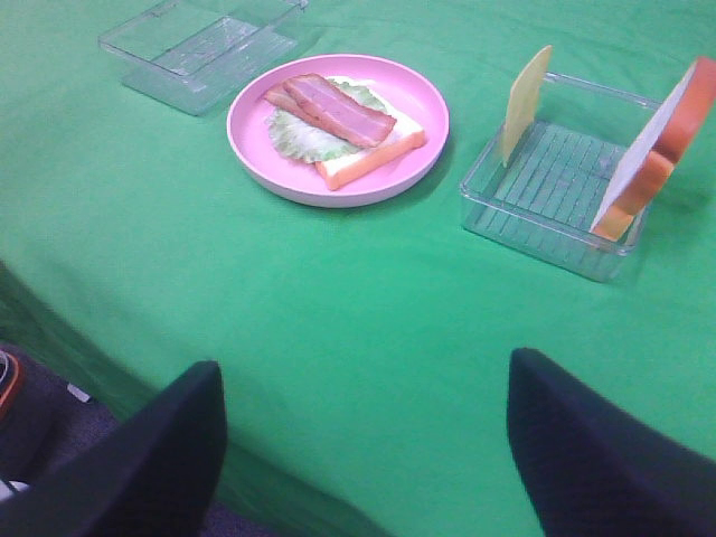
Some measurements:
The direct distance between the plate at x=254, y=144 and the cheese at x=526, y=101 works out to 25.1 cm.
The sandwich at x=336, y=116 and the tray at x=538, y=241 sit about 21.0 cm from each other.
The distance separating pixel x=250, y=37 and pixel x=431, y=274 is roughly 37.0 cm.
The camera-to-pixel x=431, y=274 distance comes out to 43.6 cm.
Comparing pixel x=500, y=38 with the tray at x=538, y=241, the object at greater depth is pixel x=500, y=38.
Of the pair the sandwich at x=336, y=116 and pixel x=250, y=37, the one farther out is pixel x=250, y=37.
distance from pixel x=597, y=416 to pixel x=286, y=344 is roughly 32.5 cm
